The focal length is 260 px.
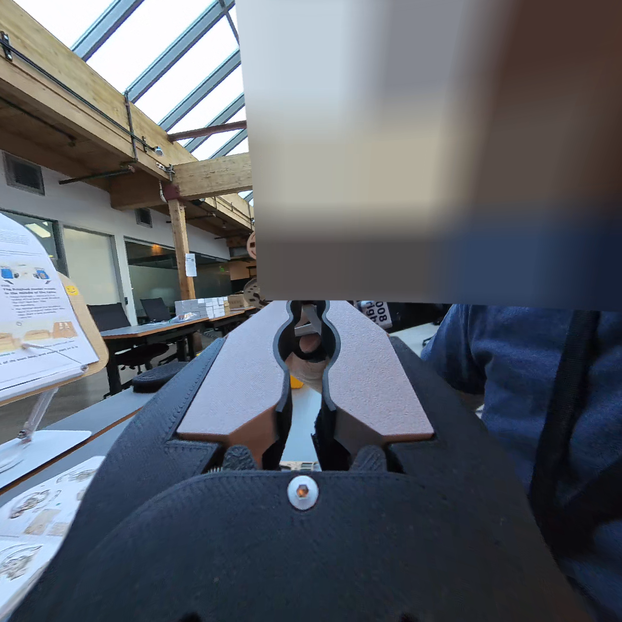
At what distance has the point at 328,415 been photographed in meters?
0.074

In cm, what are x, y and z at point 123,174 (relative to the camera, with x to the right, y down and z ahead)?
(-343.6, -250.8, 479.3)

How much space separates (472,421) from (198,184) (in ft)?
18.195

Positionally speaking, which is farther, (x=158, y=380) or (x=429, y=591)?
(x=158, y=380)

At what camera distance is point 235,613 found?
38 millimetres

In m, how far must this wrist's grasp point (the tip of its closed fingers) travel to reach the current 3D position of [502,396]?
0.226

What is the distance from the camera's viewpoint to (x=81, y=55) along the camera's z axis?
3.258 meters

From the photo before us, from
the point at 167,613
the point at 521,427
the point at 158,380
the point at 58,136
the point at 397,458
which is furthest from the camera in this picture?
the point at 58,136

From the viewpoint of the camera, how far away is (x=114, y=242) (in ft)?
16.200

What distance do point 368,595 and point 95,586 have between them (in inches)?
1.63

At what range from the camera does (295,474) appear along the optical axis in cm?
5.3

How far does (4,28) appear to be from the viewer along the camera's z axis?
7.958 ft

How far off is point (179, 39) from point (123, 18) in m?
0.835

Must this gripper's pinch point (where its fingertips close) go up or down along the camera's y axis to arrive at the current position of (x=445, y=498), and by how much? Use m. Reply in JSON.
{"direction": "down", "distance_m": 0.050}

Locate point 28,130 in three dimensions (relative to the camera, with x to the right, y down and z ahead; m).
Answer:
(-3.722, -2.377, 3.440)

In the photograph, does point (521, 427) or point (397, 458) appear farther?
point (521, 427)

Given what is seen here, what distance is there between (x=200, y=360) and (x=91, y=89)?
5030 mm

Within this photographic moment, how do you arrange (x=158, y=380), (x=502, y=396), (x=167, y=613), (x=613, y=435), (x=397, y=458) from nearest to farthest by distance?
(x=167, y=613) < (x=397, y=458) < (x=613, y=435) < (x=502, y=396) < (x=158, y=380)

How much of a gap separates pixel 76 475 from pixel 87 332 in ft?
0.920

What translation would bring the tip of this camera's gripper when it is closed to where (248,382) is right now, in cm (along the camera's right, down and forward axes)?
(-1.8, 3.6, -7.5)

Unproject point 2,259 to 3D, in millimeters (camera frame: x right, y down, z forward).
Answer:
(-545, -91, 461)

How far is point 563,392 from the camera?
189mm

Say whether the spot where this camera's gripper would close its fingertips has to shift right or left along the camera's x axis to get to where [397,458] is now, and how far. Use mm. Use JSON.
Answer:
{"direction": "right", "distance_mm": 20}

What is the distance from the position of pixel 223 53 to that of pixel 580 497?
6.248 metres

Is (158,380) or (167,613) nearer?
(167,613)

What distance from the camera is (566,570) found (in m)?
0.159

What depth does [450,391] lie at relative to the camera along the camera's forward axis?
75mm
